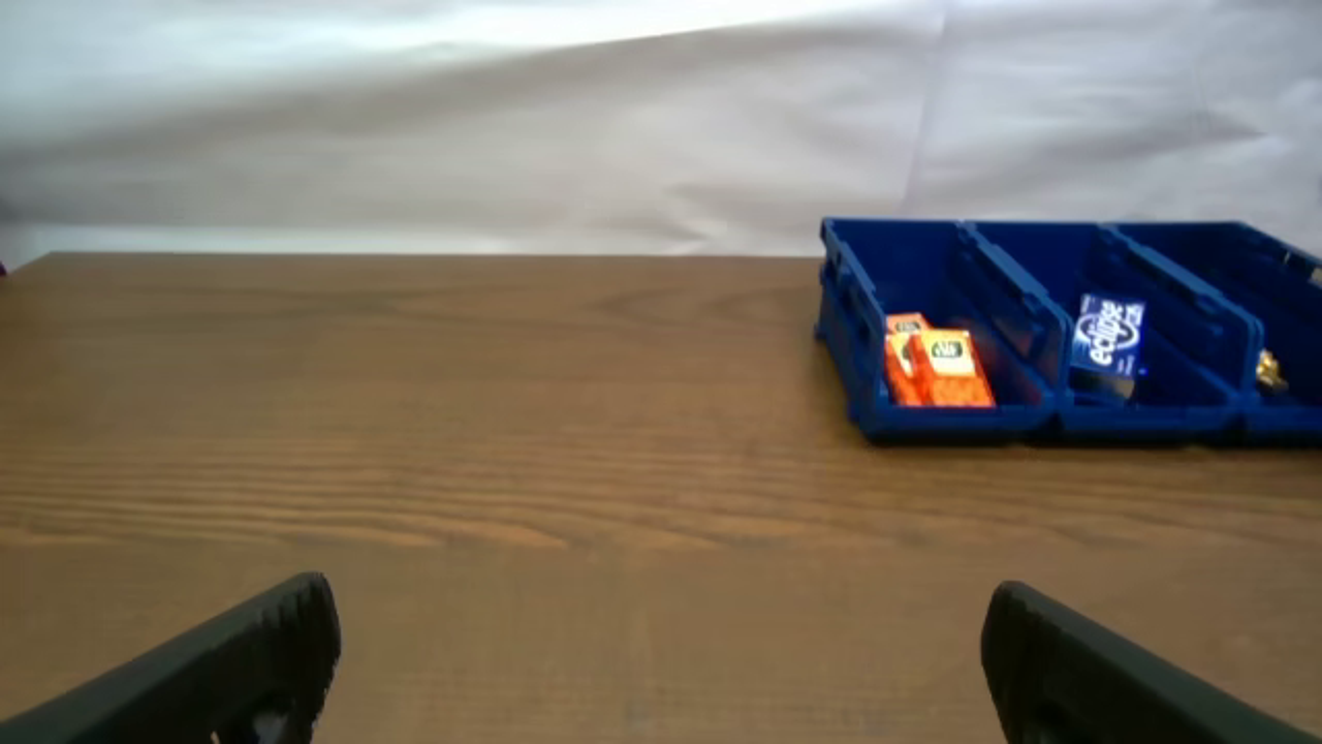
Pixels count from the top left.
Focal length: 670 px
Query: how wide is the orange box @ (947, 368), more than 0.08 m? (yes/no)
Result: No
Query: Ranking the white sheet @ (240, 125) and the orange box @ (947, 368) by distance from the camera, which comes out farther?
Result: The white sheet, by depth.
